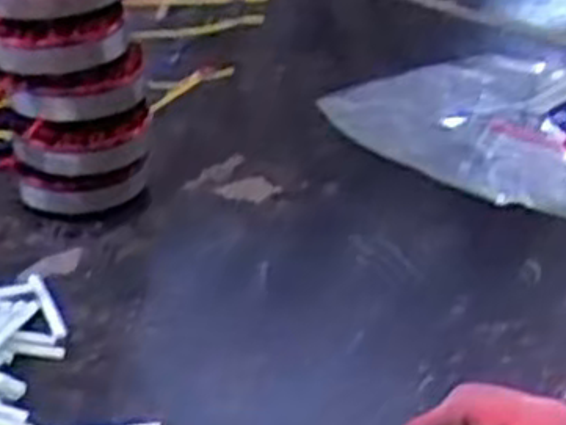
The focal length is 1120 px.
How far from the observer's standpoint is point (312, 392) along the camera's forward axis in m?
0.59

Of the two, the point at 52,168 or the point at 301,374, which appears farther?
the point at 52,168

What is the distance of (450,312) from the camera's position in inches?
25.54

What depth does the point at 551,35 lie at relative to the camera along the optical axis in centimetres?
95.4

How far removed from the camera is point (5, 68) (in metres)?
0.65

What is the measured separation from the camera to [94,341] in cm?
61.0

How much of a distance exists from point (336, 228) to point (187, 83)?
17.5 cm

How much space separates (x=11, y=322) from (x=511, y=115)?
1.248 feet

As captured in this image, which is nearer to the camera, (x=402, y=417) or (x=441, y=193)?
(x=402, y=417)

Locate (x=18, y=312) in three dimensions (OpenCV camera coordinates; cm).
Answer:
(-14.7, 5.6, 62.0)

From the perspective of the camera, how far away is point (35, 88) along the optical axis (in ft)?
2.15

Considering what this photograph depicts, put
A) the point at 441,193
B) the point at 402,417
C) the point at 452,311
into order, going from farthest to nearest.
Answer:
the point at 441,193 → the point at 452,311 → the point at 402,417

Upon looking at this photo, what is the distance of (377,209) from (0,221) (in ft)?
0.79

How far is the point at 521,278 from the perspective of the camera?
26.32 inches

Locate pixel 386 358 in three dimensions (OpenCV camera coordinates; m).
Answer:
(0.057, 0.080, 0.618)

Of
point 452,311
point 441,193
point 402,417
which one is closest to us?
point 402,417

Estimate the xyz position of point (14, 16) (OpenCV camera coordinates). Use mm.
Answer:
(-157, -114, 646)

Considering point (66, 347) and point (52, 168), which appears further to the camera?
point (52, 168)

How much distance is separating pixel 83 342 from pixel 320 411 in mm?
135

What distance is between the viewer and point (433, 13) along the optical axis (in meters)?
0.97

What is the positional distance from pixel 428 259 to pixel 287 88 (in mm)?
233

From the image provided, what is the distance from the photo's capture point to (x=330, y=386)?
59.6cm

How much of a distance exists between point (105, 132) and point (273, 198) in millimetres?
123
